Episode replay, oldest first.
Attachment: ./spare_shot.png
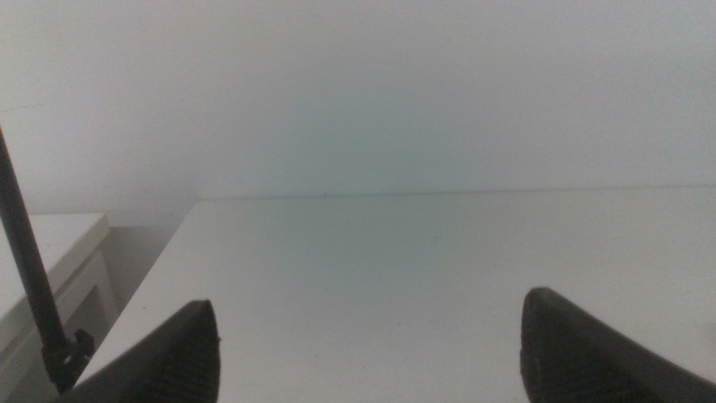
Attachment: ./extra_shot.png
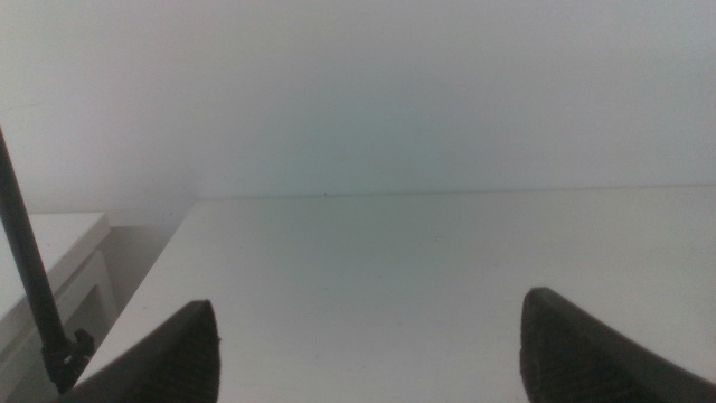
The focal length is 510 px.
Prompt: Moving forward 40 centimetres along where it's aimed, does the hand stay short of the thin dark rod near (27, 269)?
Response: No.

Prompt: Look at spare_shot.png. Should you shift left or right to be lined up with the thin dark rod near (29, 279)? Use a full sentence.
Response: The thin dark rod near (29, 279) is positioned to the gripper's left.

